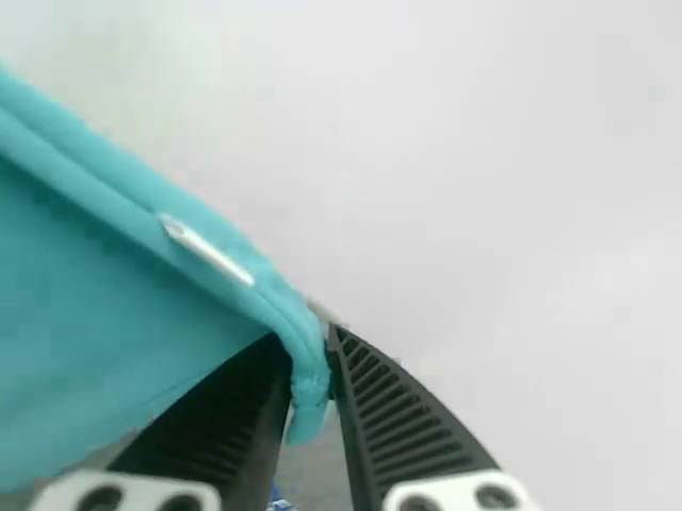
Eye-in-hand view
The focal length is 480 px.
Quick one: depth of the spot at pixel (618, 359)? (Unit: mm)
approximately 565 mm
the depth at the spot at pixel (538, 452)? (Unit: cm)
approximately 58.5 cm
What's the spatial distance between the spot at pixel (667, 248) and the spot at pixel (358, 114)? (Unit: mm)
approximately 394 mm
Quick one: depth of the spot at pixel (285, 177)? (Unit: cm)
approximately 54.9 cm
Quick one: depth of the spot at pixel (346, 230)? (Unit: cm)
approximately 59.5 cm
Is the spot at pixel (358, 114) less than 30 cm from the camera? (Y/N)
N
